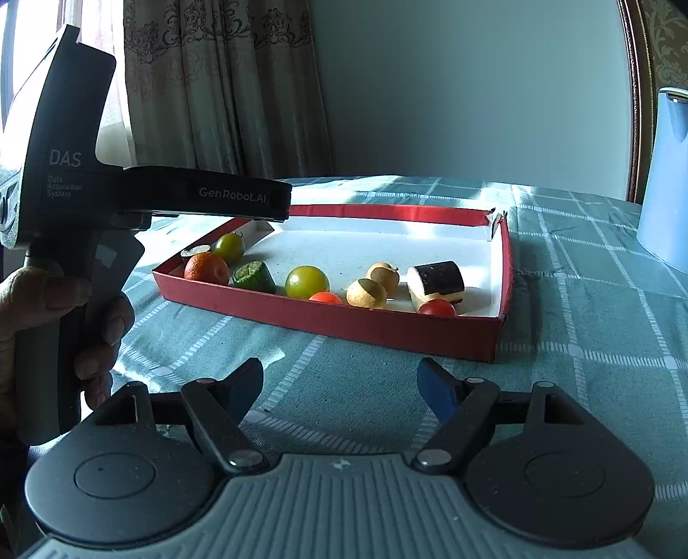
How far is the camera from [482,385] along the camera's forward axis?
87 mm

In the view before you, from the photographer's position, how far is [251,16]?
89.7 centimetres

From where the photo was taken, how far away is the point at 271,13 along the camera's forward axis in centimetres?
94.3

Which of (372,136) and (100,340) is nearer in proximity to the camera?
(100,340)

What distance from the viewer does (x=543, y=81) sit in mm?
711

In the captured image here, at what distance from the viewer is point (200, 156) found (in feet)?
3.126

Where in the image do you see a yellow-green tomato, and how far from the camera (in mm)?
(306, 282), 246 mm

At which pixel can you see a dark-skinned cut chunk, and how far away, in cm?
[439,280], 22.1 cm

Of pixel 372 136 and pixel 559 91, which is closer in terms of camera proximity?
pixel 559 91

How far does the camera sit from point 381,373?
0.193 m

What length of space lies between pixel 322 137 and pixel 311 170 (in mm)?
167

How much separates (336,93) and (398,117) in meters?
0.318

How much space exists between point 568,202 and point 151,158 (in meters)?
1.133

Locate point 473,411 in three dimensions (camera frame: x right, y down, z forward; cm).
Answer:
(3.4, 3.2, 7.3)

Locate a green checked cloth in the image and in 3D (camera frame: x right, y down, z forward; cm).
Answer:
[581,344], at (16.9, 4.1, 17.7)

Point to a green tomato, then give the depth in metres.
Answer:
(229, 246), 0.345 metres

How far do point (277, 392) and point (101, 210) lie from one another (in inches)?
5.58

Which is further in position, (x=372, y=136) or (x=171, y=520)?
(x=372, y=136)

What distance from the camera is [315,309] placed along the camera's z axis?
8.34 inches

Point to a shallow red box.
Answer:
(387, 327)

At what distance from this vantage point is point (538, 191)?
1.658 feet

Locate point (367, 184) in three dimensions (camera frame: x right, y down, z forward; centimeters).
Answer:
(5.2, -19.5, 60.0)
